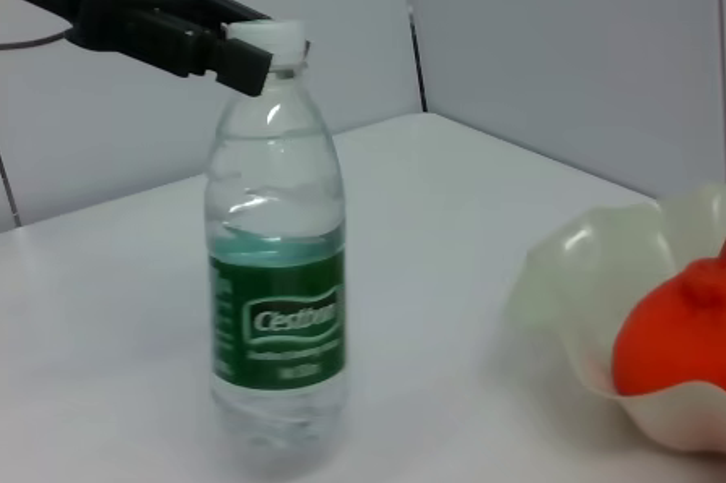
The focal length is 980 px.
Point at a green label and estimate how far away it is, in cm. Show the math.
Pixel: (277, 318)
Opposite edges: (213, 324), (344, 319)
Span in pixels = √((344 − 213)² + (324 − 319)²) = 131 px
Real span ≈ 5.7 cm
Distance = focal length × real span ÷ span in pixels = 980 × 5.7 ÷ 131 = 42.6 cm
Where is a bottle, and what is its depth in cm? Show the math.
Pixel: (274, 209)
Opposite edges: (210, 244), (344, 243)
Span in pixels = √((344 − 210)² + (244 − 243)²) = 134 px
Real span ≈ 5.7 cm
Distance = focal length × real span ÷ span in pixels = 980 × 5.7 ÷ 134 = 41.7 cm
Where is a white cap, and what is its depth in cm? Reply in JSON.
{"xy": [281, 38], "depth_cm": 41.0}
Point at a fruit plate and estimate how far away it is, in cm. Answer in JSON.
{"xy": [595, 269], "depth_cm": 53.3}
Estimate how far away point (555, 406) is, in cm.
47.9
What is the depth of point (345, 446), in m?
0.475
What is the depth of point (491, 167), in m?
0.797
